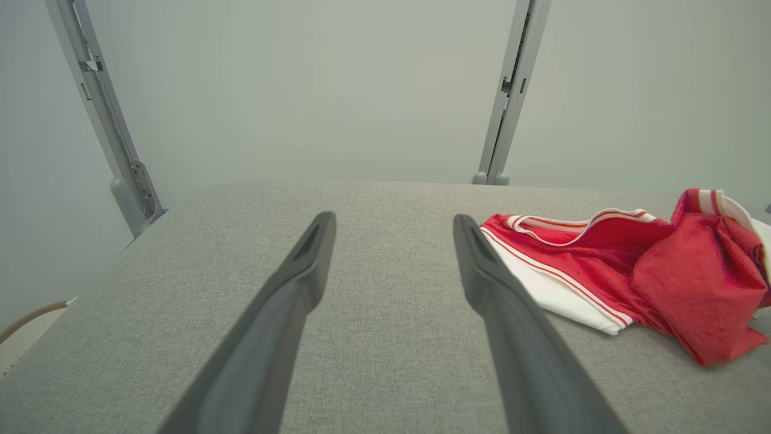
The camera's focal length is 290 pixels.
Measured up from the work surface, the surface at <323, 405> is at 0 inches.
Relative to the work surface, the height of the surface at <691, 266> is 2 inches.
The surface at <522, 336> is 6 inches above the work surface.
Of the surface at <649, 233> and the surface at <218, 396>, the surface at <218, 396> is higher.
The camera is 9 inches above the work surface.
